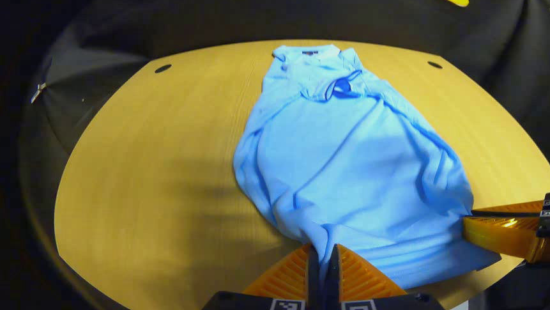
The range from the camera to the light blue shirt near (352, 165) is 22 centimetres.
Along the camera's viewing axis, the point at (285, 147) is 24 centimetres out.
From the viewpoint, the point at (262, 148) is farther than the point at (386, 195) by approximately 6 centimetres.
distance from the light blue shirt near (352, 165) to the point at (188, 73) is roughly 45 centimetres
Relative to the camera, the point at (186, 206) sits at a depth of 21 centimetres.
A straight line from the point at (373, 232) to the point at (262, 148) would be 16 centimetres long.
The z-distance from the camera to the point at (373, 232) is 15 centimetres.
